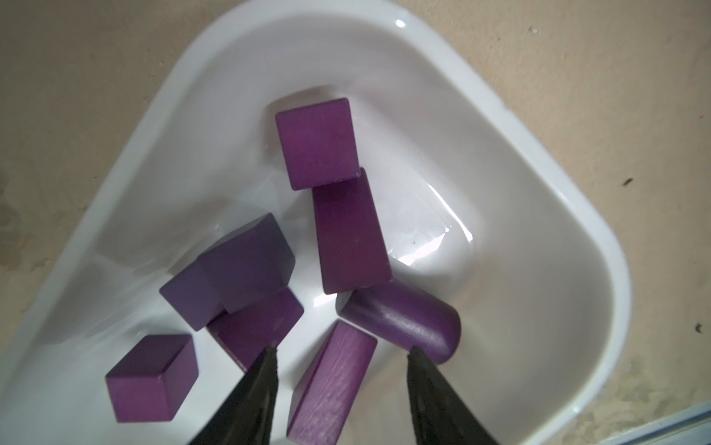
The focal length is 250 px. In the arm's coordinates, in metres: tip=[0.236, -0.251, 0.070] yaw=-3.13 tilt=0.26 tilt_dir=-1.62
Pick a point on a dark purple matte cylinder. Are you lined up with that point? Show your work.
Dark purple matte cylinder: at (393, 309)
Going straight down, the gripper lands at: (343, 315)
Gap right in the picture: about 0.025 m
Gap up in the picture: about 0.003 m
Picture right, in the arm's axes = (cos(yaw), sin(yaw)) = (cos(-3.13), sin(-3.13)) = (-1.000, -0.012)
Picture up, in the arm's axes = (-sin(yaw), cos(yaw)) = (0.012, -1.000)
Move = gap right * picture right + gap up * picture up = 0.025 * (-1.000, -0.012) + 0.003 * (0.012, -1.000) = (-0.025, -0.003) m
Goal = tip + move = (0.236, -0.251) + (-0.025, -0.003) = (0.211, -0.254) m
Distance to move = sqrt((-0.025)^2 + (-0.003)^2) = 0.025 m
Lined up (within 0.02 m)? 0.025 >= 0.02, so no
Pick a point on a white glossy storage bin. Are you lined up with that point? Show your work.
White glossy storage bin: at (465, 227)
Going straight down, the gripper lands at: (343, 315)
Gap right in the picture: about 0.069 m
Gap up in the picture: about 0.034 m
Picture right, in the arm's axes = (cos(yaw), sin(yaw)) = (cos(-3.13), sin(-3.13)) = (-1.000, -0.012)
Picture up, in the arm's axes = (-sin(yaw), cos(yaw)) = (0.012, -1.000)
Move = gap right * picture right + gap up * picture up = 0.069 * (-1.000, -0.012) + 0.034 * (0.012, -1.000) = (-0.069, -0.035) m
Goal = tip + move = (0.236, -0.251) + (-0.069, -0.035) = (0.167, -0.286) m
Distance to move = sqrt((-0.069)^2 + (-0.035)^2) = 0.077 m
Lined up (within 0.02 m)? 0.077 >= 0.02, so no
